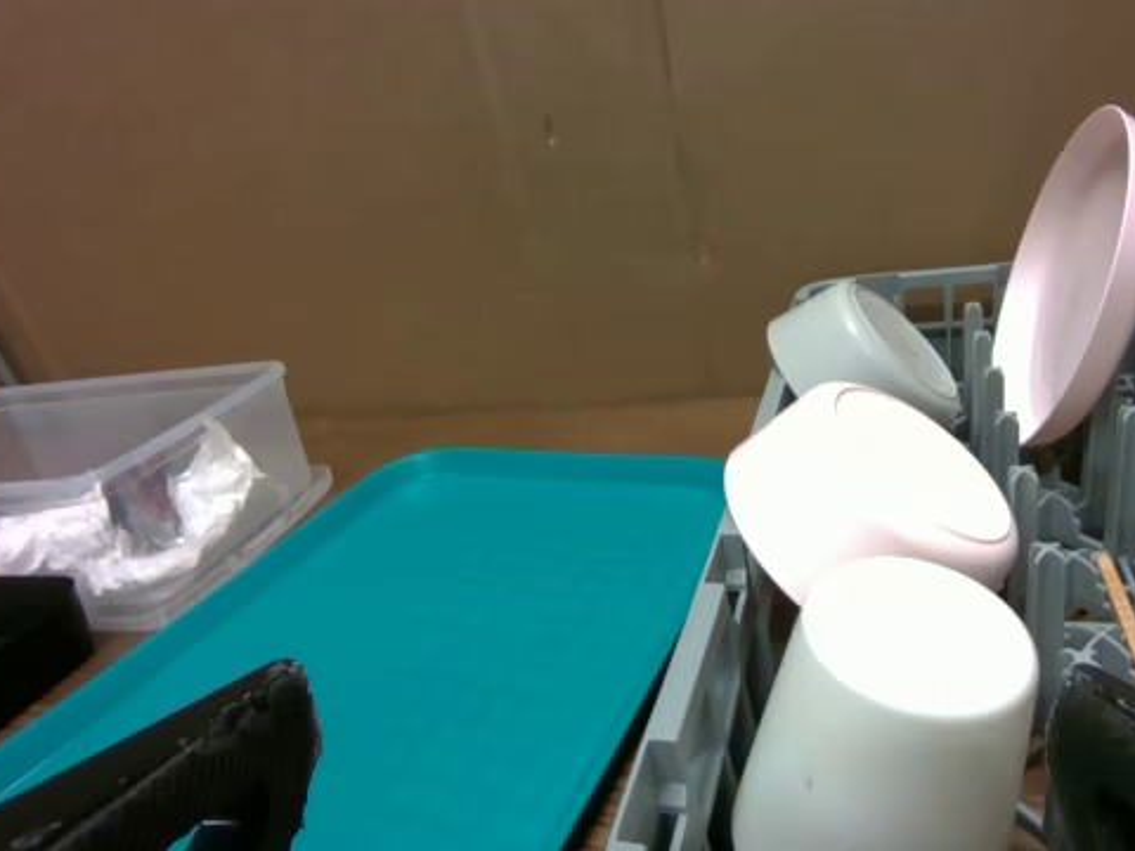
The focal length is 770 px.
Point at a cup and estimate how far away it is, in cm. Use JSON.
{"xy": [887, 757], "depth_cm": 16.5}
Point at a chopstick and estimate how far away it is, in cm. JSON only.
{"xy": [1124, 611], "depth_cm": 31.9}
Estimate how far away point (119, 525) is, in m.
0.454
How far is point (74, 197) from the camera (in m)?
0.751
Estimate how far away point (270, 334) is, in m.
0.758
